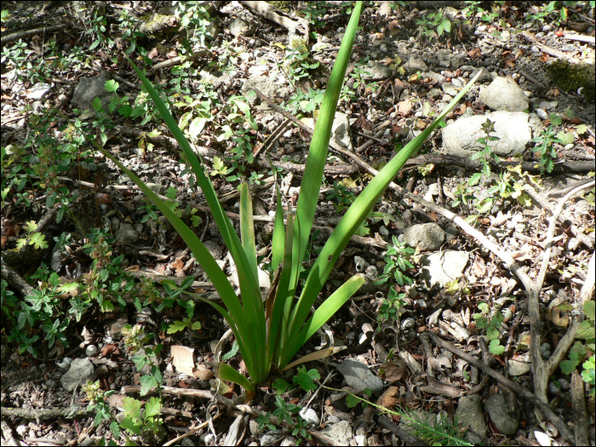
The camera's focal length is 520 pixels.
[INFO] true distance the moss patch @ (573, 77) to point (91, 31) (centimetres): 72.5
[INFO] true distance the fallen branch @ (535, 311) to the rock @ (504, 129) (centimetres): 26.2
[INFO] true distance point (360, 302) to point (351, 310) (centimetres): 2.0
[INFO] further back: the fallen branch @ (535, 311) or the rock @ (504, 129): rock
[INFO] lens-to-moss patch @ (573, 77) distance (centimetres): 76.8
[INFO] lens-to-point (108, 343) distance (centimetres): 57.0
[INFO] point (91, 31) range from camera (centimetres): 79.2
